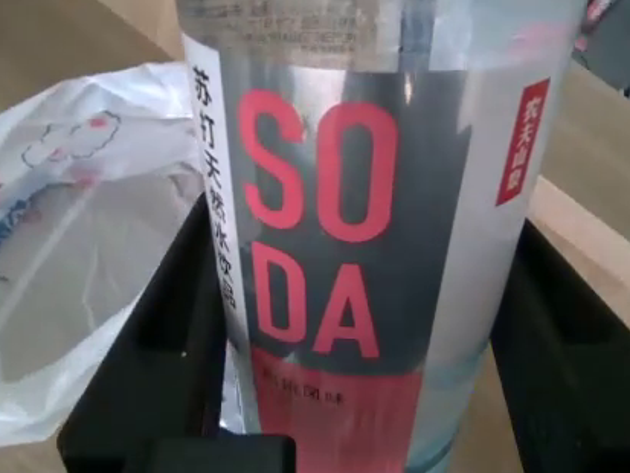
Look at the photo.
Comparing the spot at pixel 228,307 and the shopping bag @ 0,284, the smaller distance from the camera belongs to the spot at pixel 228,307.
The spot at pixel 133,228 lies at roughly 0.463 metres from the camera.
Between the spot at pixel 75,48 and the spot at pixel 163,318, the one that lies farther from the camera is the spot at pixel 75,48.
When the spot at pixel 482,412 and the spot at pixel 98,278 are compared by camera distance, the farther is the spot at pixel 482,412.
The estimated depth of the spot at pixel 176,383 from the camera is 0.079 metres.
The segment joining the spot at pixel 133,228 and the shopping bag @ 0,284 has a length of 0.118 metres.
